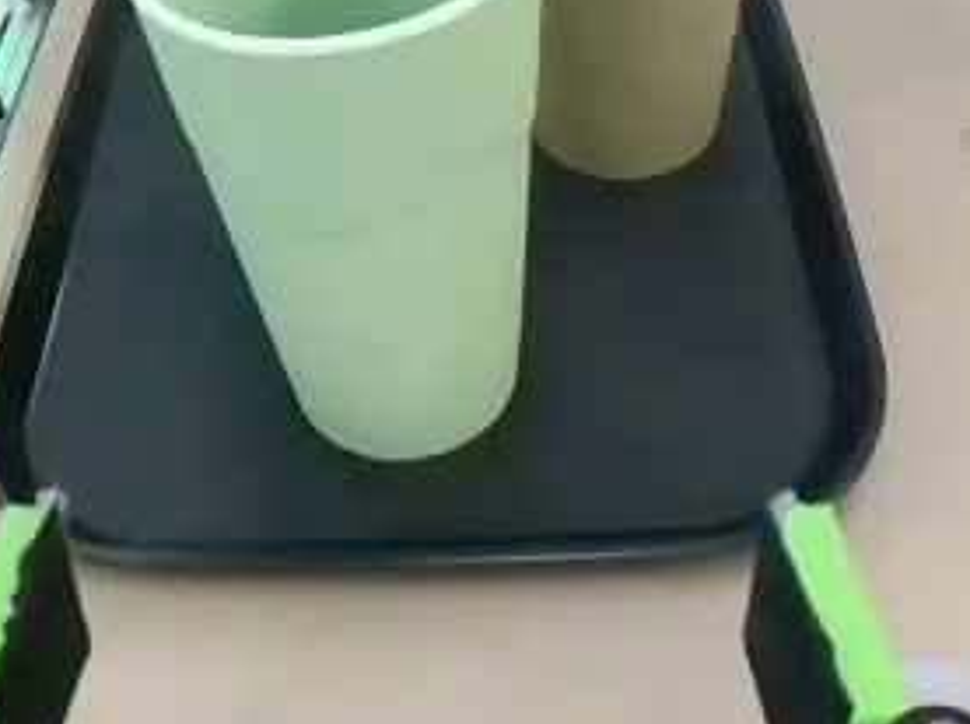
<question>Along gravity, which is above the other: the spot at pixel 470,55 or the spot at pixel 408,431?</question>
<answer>the spot at pixel 470,55</answer>
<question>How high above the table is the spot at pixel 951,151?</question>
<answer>0.0 cm</answer>
